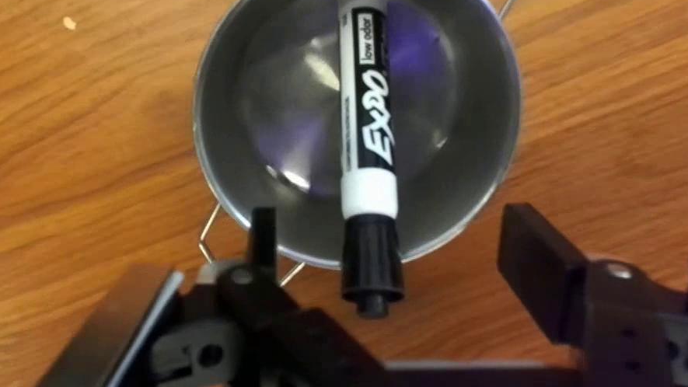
The spot at pixel column 476, row 252 appears at a camera distance of 0.255 m.
The spot at pixel column 663, row 154 has a depth from the camera of 0.244 m.
In camera coordinates, the spot at pixel column 625, row 365 has a depth of 0.096 m.
Of the spot at pixel column 537, row 199 and the spot at pixel column 242, row 174, the shallower in depth is the spot at pixel column 242, row 174.
The scene depth at the spot at pixel column 494, row 381 is 0.100 m.
The range from the camera to the spot at pixel column 351, row 9 is 0.202 m.
